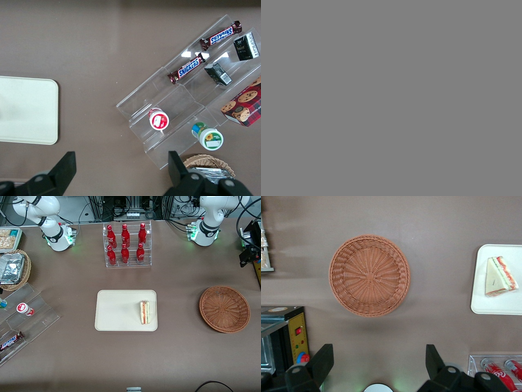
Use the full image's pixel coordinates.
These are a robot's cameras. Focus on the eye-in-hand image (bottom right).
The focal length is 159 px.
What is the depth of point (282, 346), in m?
0.548
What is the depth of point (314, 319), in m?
0.664
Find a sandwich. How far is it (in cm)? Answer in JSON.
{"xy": [500, 277], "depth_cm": 52.7}
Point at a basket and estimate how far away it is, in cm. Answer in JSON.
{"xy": [370, 275], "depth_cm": 60.8}
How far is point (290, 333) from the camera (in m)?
0.566
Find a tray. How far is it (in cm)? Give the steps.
Position in the image: (514, 306)
Opposite edges: (496, 314), (497, 244)
Apparent size = √((497 − 496)² + (314 − 244)²) = 70 px
Physical size ≈ 26.6 cm
Distance = focal length × physical size ÷ apparent size = 159 × 26.6 ÷ 70 = 60.4 cm
